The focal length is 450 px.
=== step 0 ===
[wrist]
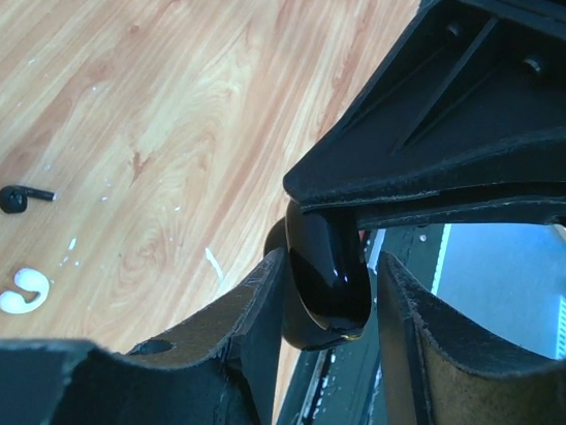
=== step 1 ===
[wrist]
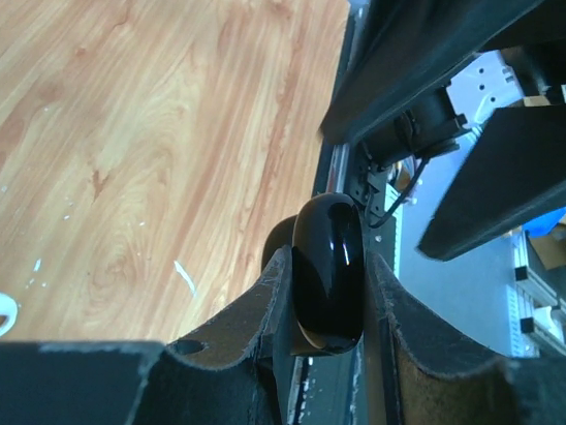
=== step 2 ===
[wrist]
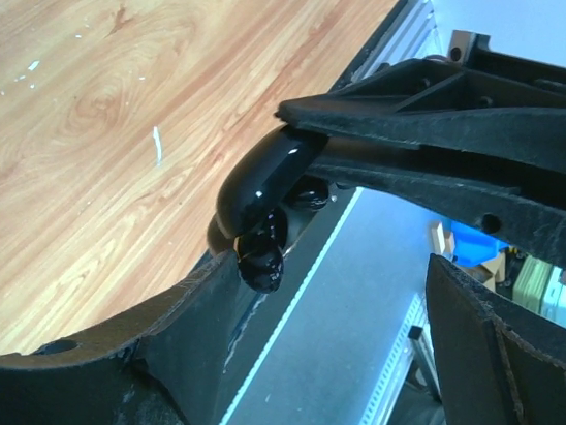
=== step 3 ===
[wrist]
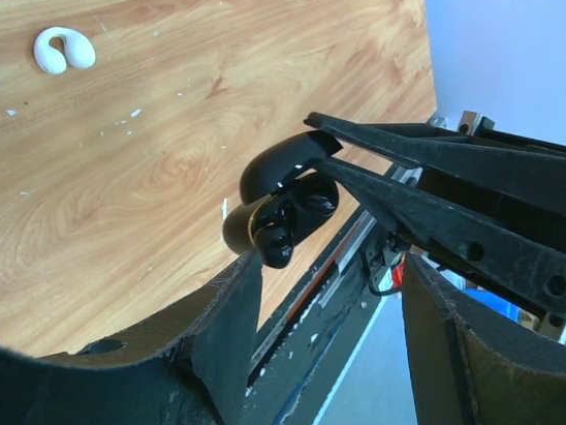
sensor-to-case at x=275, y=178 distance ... 169 mm
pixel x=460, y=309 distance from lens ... 93 mm
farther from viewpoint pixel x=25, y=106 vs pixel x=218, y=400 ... pixel x=25, y=106
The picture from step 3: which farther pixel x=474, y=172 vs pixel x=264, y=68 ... pixel x=264, y=68
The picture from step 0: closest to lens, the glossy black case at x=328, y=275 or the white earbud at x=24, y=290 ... the glossy black case
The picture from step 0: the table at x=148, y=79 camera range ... 372 mm
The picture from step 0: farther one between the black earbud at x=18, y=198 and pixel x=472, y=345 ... the black earbud at x=18, y=198
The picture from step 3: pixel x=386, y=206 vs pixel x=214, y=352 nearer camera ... pixel x=214, y=352
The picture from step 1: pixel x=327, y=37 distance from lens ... 641 mm
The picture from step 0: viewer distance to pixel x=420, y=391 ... 70 mm
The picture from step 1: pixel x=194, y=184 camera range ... 412 mm
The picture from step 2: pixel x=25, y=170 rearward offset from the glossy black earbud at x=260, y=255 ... 168 mm
